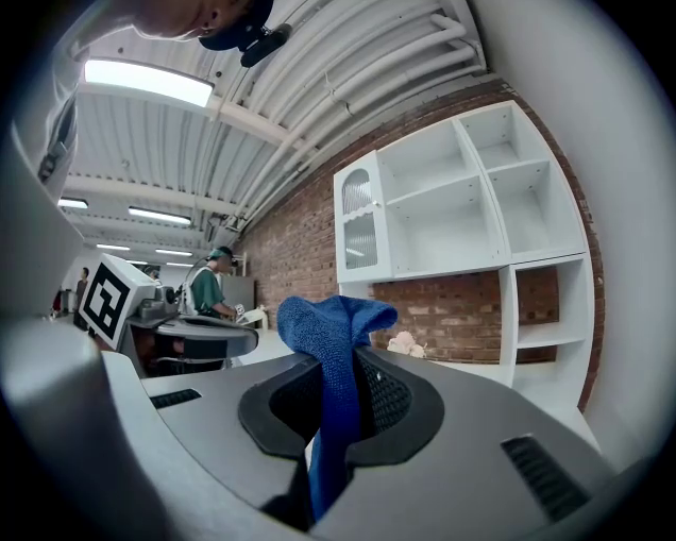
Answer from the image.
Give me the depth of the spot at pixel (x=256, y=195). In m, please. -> Approximately 2.006 meters.
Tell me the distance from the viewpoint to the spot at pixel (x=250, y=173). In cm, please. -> Approximately 197.1 centimeters.
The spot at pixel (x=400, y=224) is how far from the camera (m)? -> Approximately 0.727 meters.
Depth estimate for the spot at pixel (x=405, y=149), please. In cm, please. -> Approximately 63.2 centimeters.
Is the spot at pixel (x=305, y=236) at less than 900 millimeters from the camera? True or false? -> False.
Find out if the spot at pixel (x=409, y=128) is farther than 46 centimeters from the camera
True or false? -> True.
